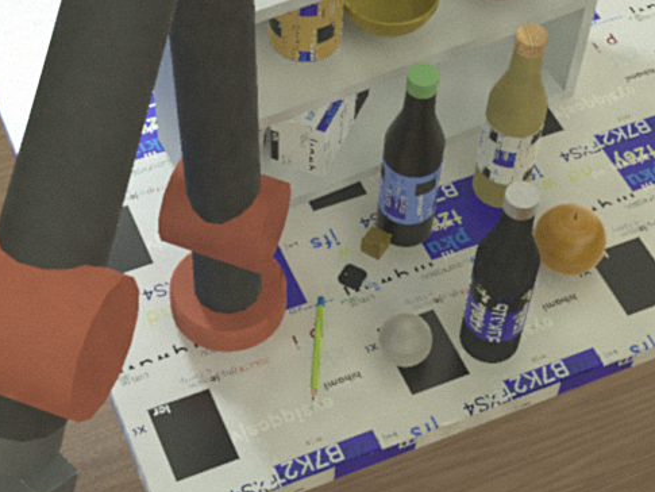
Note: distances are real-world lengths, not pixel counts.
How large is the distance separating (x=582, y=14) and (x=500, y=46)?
153mm

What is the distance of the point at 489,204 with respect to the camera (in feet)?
5.009

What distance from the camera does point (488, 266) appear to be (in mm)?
1299

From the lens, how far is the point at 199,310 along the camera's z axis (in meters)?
1.393

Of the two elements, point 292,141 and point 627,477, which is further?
point 627,477

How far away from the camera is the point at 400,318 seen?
54.22 inches

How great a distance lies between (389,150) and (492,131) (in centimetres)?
12.3

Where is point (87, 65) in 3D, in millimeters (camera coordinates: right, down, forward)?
(-139, -104, 818)

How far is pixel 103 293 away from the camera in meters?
0.791

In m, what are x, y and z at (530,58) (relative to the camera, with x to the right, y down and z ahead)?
(0.194, -0.179, 1.363)

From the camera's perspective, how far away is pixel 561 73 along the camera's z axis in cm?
160.0

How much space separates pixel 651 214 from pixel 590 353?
196mm

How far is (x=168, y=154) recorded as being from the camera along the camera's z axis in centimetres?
155.0

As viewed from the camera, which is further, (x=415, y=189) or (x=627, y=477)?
(x=627, y=477)

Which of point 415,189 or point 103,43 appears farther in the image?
point 415,189

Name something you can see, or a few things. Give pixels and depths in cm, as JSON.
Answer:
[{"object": "bottle", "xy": [503, 280], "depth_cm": 129.8}, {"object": "key", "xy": [355, 279], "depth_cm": 146.0}, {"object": "bowl", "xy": [395, 3], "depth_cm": 146.9}, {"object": "ball", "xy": [404, 339], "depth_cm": 136.5}]

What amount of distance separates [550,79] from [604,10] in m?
0.152

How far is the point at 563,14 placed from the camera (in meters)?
1.493
